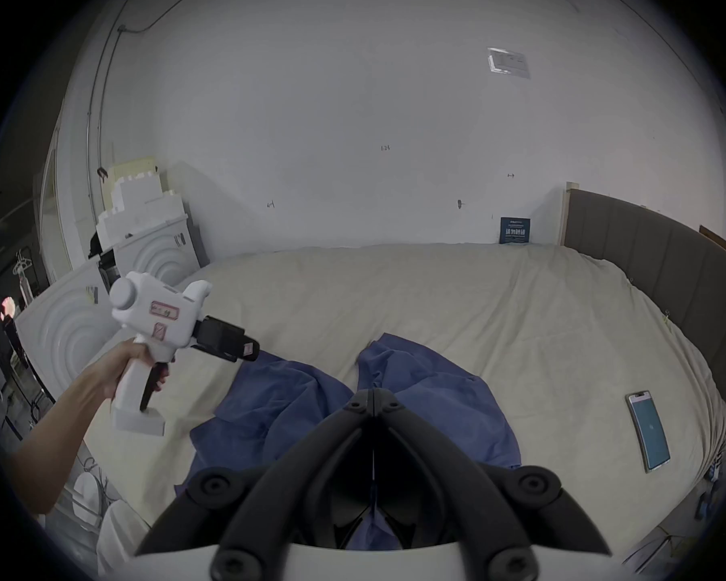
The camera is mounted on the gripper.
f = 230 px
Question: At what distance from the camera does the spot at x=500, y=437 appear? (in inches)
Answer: That's 8.7 in.

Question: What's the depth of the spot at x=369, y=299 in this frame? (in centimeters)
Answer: Its depth is about 59.2 cm.

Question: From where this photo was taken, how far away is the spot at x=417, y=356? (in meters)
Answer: 0.378 m.

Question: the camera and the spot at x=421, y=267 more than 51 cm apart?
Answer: Yes.

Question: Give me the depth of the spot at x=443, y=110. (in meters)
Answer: Somewhere near 0.805 m.

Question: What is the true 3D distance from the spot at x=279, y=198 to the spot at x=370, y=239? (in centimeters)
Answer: Roughly 54.2 cm.

